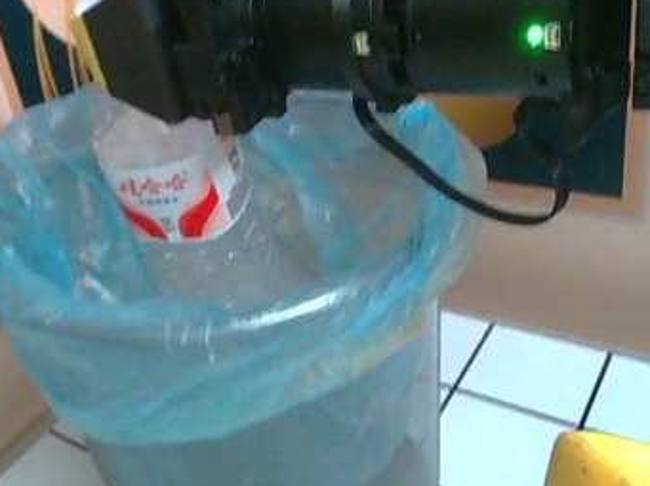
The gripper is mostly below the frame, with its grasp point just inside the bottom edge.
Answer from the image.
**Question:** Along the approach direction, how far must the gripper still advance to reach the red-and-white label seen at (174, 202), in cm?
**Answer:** 25 cm.

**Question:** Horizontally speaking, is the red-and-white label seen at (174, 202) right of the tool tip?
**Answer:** No.

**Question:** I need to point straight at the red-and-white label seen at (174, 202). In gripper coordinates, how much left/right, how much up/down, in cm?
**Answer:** Left 2 cm / down 9 cm.

